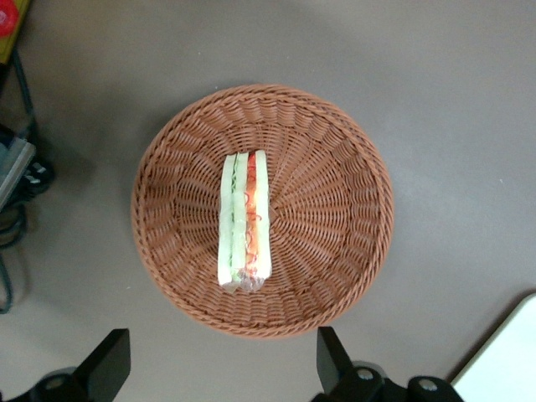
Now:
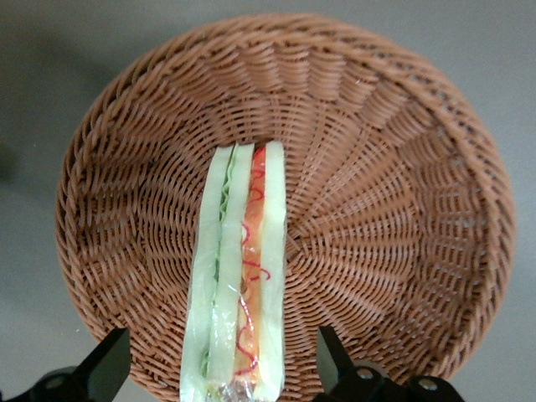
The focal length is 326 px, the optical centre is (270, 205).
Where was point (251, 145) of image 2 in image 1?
[247, 153]
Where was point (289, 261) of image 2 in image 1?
[272, 224]
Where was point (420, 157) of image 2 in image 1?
[342, 156]
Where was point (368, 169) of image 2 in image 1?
[315, 165]
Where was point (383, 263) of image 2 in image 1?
[329, 222]
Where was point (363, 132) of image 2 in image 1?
[311, 144]
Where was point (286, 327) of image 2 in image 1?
[272, 270]
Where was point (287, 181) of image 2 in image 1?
[268, 173]
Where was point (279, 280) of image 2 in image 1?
[266, 221]
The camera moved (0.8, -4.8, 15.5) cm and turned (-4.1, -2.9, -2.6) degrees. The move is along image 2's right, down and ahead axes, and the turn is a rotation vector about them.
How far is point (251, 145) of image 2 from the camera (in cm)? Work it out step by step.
In image 1: (247, 153)
Lens distortion: small
Without the rotation = (247, 153) rotated by (4.1, 2.9, 2.6) degrees = (266, 128)
Disparity in y = 128 − 145 = -17 px
Pixels from centre = 128 − 205 = -77 px
Depth = (focal length × move down − pixels from centre × move ahead) ÷ disparity = (326 × (-4.8) − (-77) × 15.5) ÷ (-17) = (-1564.8 − (-1193.5)) ÷ (-17) = -371.3 ÷ (-17) = 21.8 cm
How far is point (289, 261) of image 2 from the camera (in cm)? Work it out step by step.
In image 1: (272, 224)
Lens distortion: small
Without the rotation = (272, 224) rotated by (4.1, 2.9, 2.6) degrees = (288, 201)
Disparity in y = 201 − 261 = -60 px
Pixels from centre = 201 − 205 = -4 px
Depth = (focal length × move down − pixels from centre × move ahead) ÷ disparity = (326 × (-4.8) − (-4) × 15.5) ÷ (-60) = (-1564.8 − (-62)) ÷ (-60) = -1502.8 ÷ (-60) = 25.0 cm
